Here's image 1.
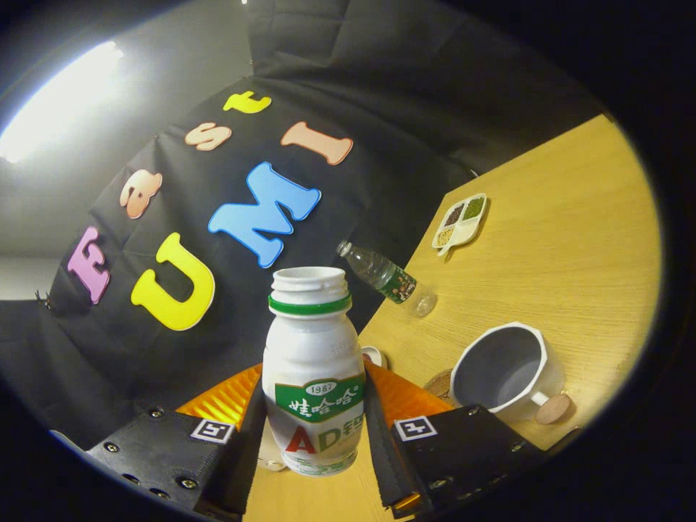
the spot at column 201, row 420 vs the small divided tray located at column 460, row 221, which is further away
the small divided tray located at column 460, row 221
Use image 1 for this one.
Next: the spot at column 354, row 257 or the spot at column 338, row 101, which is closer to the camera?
the spot at column 354, row 257
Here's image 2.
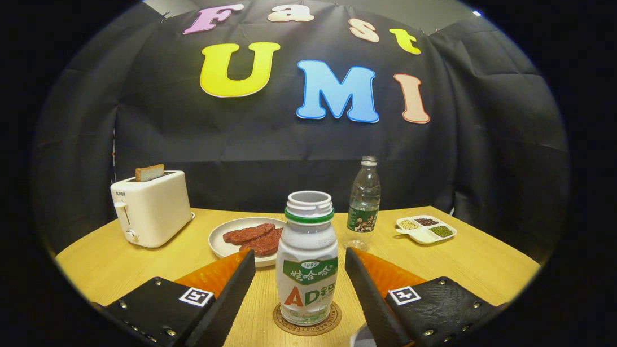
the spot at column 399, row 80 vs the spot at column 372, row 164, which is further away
the spot at column 399, row 80
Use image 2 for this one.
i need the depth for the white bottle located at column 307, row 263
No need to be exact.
108 mm
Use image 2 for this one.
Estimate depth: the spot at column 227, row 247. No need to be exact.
274 mm
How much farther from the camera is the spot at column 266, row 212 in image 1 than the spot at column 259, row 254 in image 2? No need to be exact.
465 mm
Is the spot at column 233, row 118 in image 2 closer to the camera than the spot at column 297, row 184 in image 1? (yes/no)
yes
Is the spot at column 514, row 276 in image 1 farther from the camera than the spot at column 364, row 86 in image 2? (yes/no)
no
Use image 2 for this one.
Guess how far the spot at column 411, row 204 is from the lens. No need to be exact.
757 mm
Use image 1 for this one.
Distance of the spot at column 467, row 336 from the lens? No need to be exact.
256 mm
